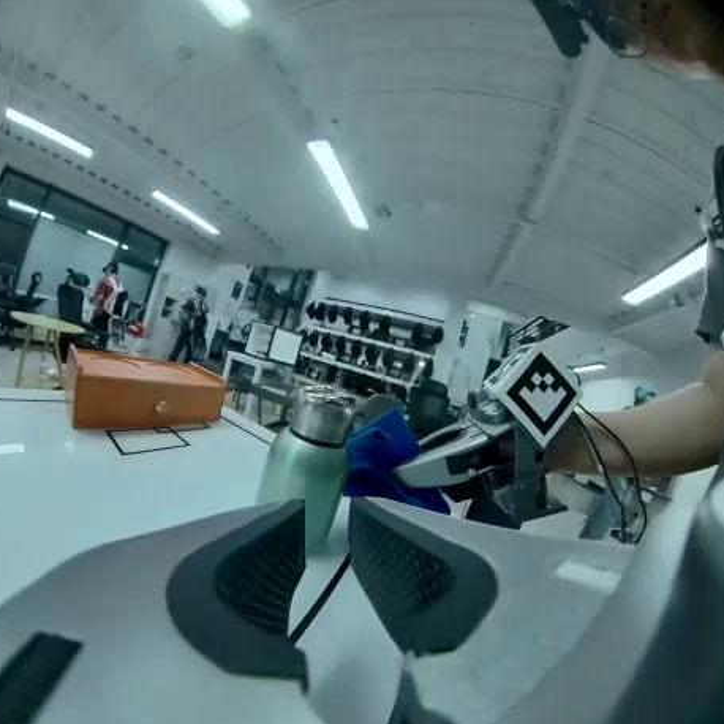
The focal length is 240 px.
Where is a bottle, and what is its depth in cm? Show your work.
Location: (307, 459)
Opposite edges: (269, 454), (347, 476)
Span in the image = sqrt((347 - 269)^2 + (476 - 454)^2) = 81 px
True span ≈ 6.7 cm
Depth = focal length * true span / span in the image = 240 * 6.7 / 81 = 19.9 cm
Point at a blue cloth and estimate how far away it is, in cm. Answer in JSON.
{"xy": [384, 444], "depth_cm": 21.9}
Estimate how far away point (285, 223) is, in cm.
325.7
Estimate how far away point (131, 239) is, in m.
3.332
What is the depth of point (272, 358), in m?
2.917
